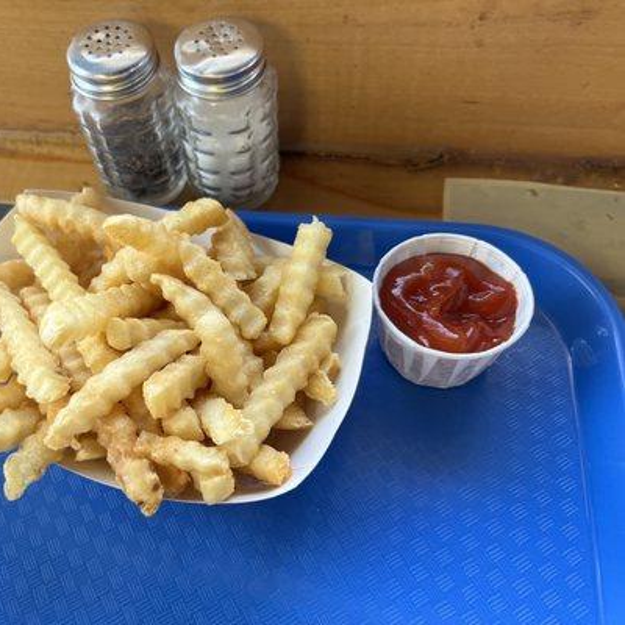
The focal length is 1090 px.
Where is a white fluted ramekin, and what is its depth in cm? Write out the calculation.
Position in the image: (438, 360)
Opposite edges: (413, 382), (485, 242)
Size in pixels = √((485 − 413)² + (382 − 242)²) = 157 px
Physical size ≈ 6.7 cm
Distance from the camera = focal length × physical size / size in pixels = 1090 × 6.7 / 157 = 46.5 cm
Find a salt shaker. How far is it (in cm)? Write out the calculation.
Position in the image: (228, 111)
Opposite edges: (214, 19), (241, 205)
Size in pixels = √((241 − 214)² + (205 − 19)²) = 188 px
Physical size ≈ 8.7 cm
Distance from the camera = focal length × physical size / size in pixels = 1090 × 8.7 / 188 = 50.4 cm
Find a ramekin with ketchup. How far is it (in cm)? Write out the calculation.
Position in the image: (449, 307)
Opposite edges: (380, 332), (528, 280)
Size in pixels = √((528 − 380)² + (332 − 280)²) = 157 px
Physical size ≈ 6.6 cm
Distance from the camera = focal length × physical size / size in pixels = 1090 × 6.6 / 157 = 45.8 cm
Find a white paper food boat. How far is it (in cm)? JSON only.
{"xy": [302, 447], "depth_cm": 43.3}
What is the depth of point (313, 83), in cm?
54.7
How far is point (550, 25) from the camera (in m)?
0.488
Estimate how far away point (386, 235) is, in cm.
52.4
